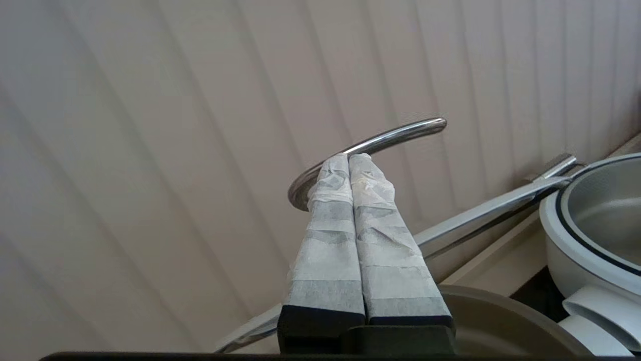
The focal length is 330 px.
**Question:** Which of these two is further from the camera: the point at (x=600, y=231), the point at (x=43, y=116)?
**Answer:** The point at (x=600, y=231)

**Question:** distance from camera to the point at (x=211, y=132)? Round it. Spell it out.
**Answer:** Thirty-three centimetres

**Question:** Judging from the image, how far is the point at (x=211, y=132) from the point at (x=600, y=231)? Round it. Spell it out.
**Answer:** Sixty-one centimetres

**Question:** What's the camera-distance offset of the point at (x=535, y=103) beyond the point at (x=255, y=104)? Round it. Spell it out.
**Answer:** Twenty-one centimetres

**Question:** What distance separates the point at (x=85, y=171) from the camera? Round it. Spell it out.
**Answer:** Twenty-nine centimetres

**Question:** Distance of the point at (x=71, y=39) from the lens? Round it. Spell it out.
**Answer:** Twenty-six centimetres

